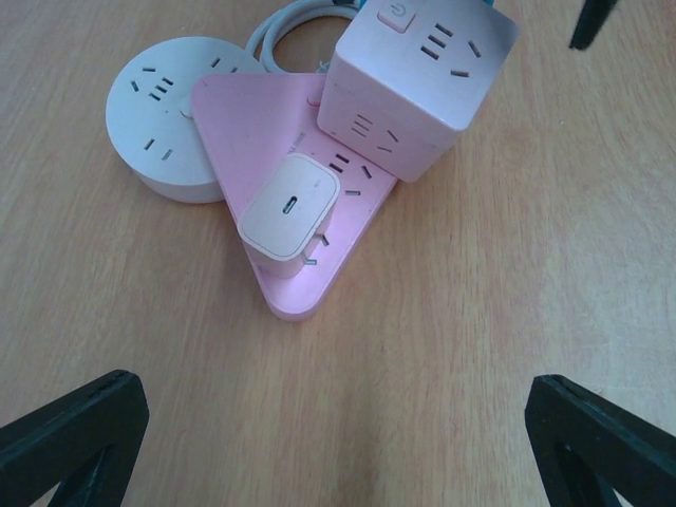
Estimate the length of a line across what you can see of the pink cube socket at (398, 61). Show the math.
Actual size ≈ 5.8 cm
Endpoints: (346, 29), (477, 111)
Size in pixels = √((477 − 346)² + (111 − 29)²) = 155 px
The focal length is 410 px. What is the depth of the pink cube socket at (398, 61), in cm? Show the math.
Distance = focal length × actual size ÷ size in pixels = 410 × 5.8 ÷ 155 = 15.3 cm
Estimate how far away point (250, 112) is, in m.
0.21
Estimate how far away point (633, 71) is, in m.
0.24
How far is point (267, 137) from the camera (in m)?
0.21
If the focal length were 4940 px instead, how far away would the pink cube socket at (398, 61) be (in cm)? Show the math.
Distance = focal length × actual size ÷ size in pixels = 4940 × 5.8 ÷ 155 = 184.9 cm
